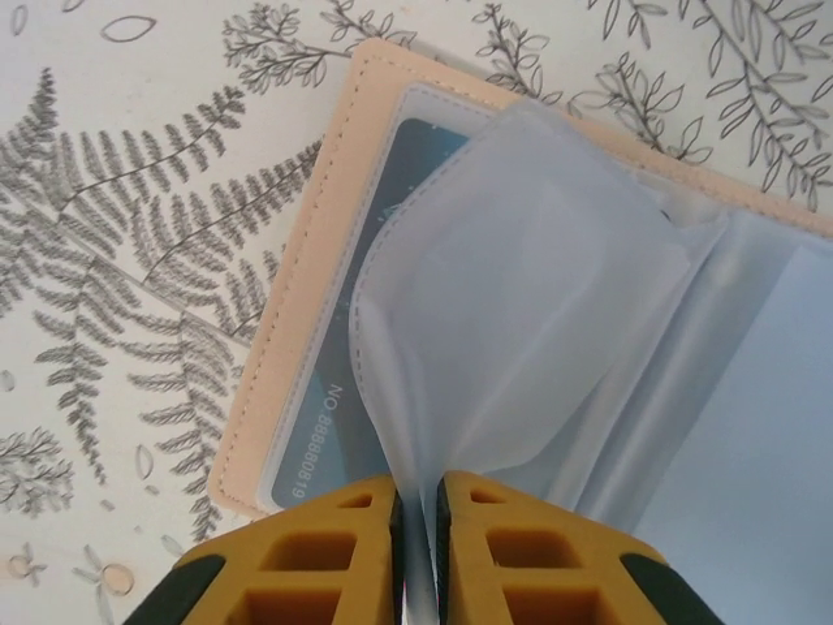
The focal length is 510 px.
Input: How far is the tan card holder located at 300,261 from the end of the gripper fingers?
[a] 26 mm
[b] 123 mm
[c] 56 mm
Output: c
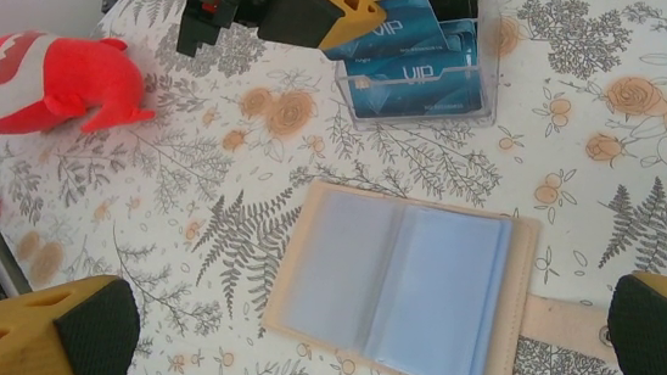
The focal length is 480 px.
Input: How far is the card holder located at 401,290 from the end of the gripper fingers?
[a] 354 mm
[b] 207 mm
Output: b
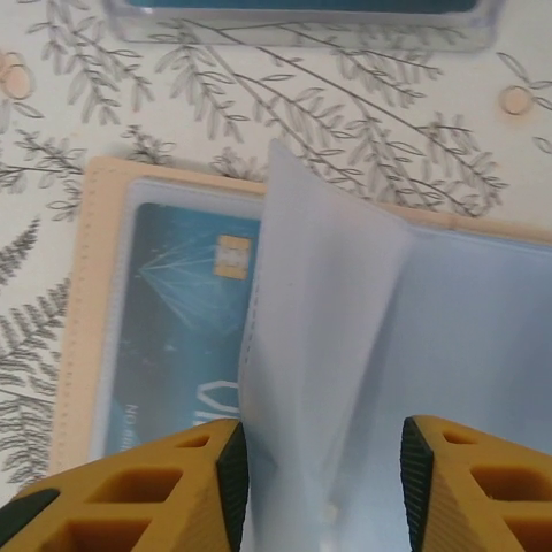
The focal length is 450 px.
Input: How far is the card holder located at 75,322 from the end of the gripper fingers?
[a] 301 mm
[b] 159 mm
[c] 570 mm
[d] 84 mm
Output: d
